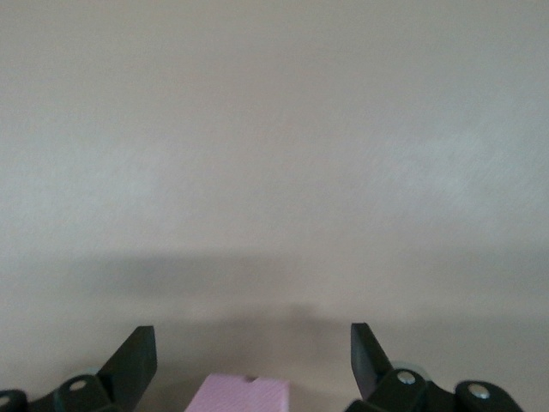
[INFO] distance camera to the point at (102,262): 26cm
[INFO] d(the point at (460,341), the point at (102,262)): 27cm
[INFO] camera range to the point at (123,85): 26cm
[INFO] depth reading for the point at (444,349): 23cm
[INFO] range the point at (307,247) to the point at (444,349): 12cm
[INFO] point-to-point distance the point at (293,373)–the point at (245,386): 4cm
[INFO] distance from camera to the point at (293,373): 24cm
